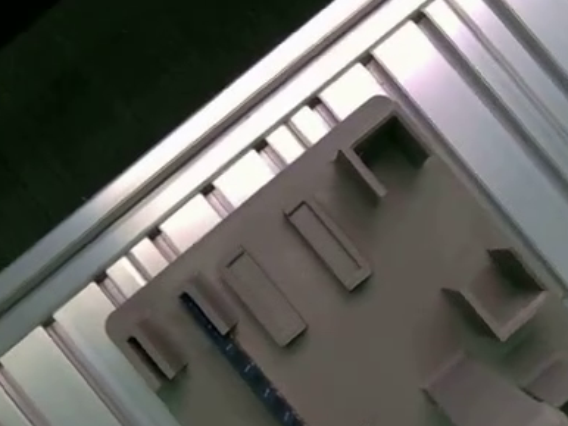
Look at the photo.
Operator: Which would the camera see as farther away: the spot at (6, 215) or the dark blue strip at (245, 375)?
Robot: The spot at (6, 215)
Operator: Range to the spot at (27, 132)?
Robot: 46.1 in
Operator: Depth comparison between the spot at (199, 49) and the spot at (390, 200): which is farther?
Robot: The spot at (199, 49)
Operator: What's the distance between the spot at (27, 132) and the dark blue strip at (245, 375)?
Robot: 40.4 in
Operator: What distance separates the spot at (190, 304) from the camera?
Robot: 12.0 in
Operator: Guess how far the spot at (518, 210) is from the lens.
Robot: 13.0 in
